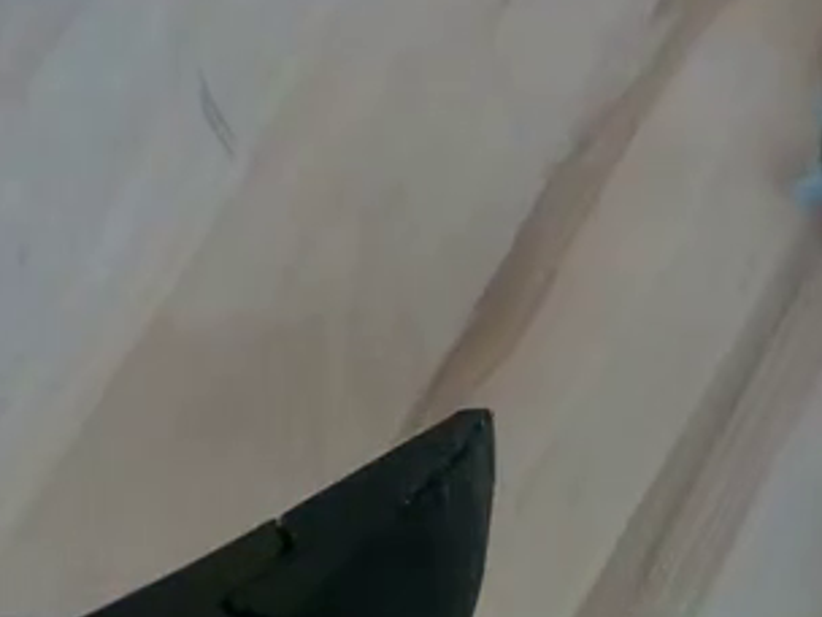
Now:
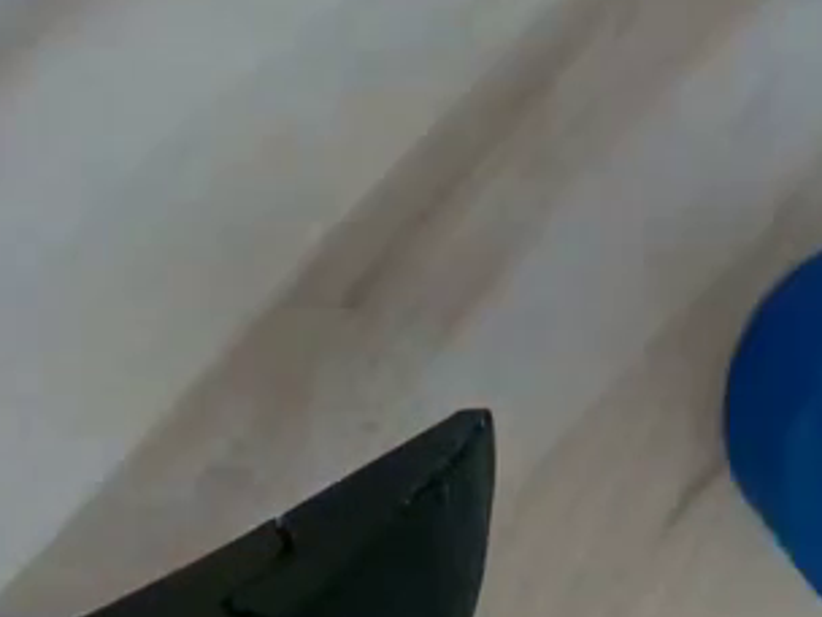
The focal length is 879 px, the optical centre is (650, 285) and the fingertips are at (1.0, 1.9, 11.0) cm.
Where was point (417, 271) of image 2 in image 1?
[679, 550]
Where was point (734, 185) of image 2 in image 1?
out of view
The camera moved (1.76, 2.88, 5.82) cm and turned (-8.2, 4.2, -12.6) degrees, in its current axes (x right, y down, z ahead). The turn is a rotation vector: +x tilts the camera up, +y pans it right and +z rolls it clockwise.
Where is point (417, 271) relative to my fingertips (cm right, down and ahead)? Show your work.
In image 1: (679, 550)
Lens distortion: small
Corrected for the turn = (679, 550) rotated by (8.2, -4.2, 12.6) degrees = (572, 412)
Shift in x = 572 − 417 = 155 px
Pixels from centre = 572 − 650 = -78 px
Depth = (focal length × move right − pixels from centre × move ahead) ÷ shift = (879 × 1.76 − (-78) × 5.82) ÷ 155 = (1547.04 − (-453.96)) ÷ 155 = 2001 ÷ 155 = 12.9 cm
Right of the camera = (x − centre x) × depth ÷ focal length = (417 − 650) × 12.9 ÷ 879 = -3.4 cm
Down from the camera = (y − centre y) × depth ÷ focal length = (271 − 285) × 12.9 ÷ 879 = -0.2 cm
Offset = (right, down, depth) − fingertips = (-3.4, -0.2, 12.9) − (1.0, 1.9, 11.0) = (-4.4, -2.1, 1.9) cm
Is that point where the fingertips would close? no
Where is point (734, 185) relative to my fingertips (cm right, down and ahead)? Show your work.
In image 1: out of view, so can't triangulate
Depth ≈ 13.7 cm
Right of the camera = (x − centre x) × depth ÷ focal length = (734 − 650) × 13.7 ÷ 879 = 1.3 cm
Down from the camera = (y − centre y) × depth ÷ focal length = (185 − 285) × 13.7 ÷ 879 = -1.6 cm
Offset = (right, down, depth) − fingertips = (1.3, -1.6, 13.7) − (1.0, 1.9, 11.0) = (0.3, -3.5, 2.7) cm
Is that point where the fingertips would close? no
